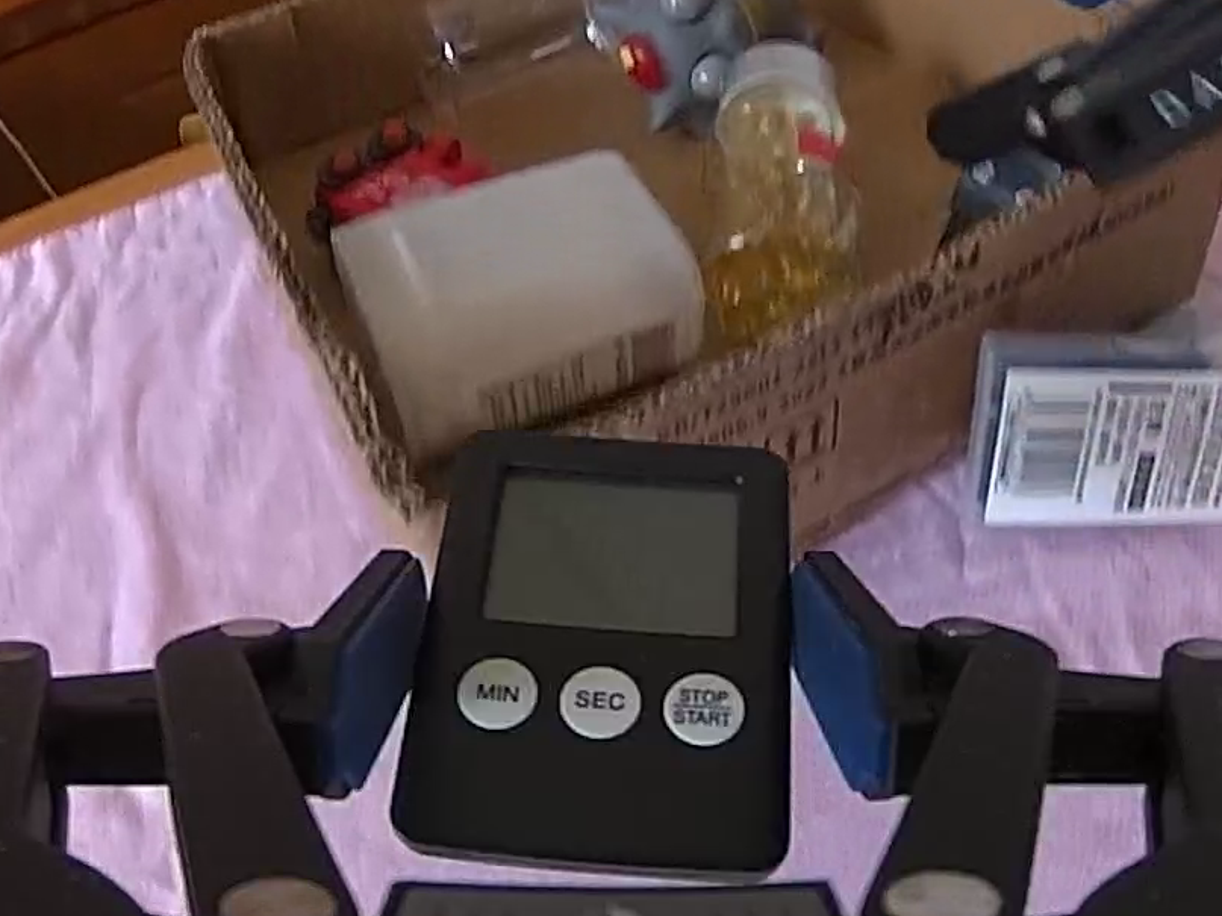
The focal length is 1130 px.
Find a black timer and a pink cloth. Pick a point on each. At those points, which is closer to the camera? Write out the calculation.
Black timer: at (609, 656), depth ≈ 13.1 cm
Pink cloth: at (64, 383), depth ≈ 34.8 cm
Compare the depths: 13.1 < 34.8
Closer to the camera: black timer
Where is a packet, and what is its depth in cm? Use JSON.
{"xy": [1139, 429], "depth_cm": 26.0}
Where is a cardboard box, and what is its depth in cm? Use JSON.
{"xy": [901, 395], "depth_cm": 26.1}
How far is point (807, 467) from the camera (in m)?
0.259
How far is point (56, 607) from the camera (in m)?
0.283
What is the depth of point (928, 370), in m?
0.261
